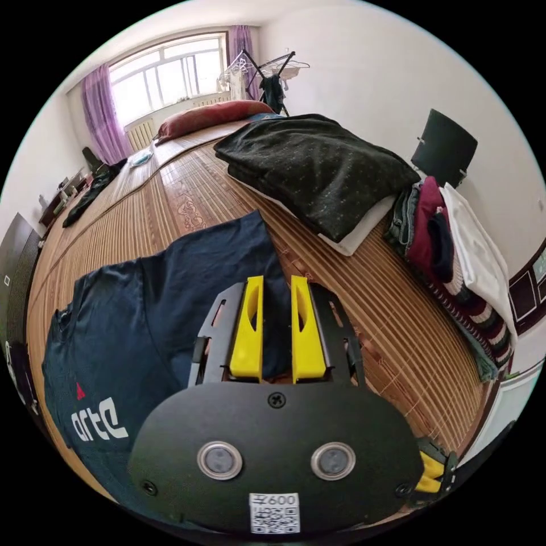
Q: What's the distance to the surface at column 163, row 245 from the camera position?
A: I'd estimate 27.8 centimetres.
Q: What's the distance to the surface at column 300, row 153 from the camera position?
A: I'd estimate 20.0 centimetres.
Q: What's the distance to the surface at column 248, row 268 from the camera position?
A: I'd estimate 22.8 centimetres.
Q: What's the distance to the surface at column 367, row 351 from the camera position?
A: I'd estimate 16.5 centimetres.
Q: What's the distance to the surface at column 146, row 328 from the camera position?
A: I'd estimate 20.3 centimetres.
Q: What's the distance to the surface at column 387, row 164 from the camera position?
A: I'd estimate 22.7 centimetres.
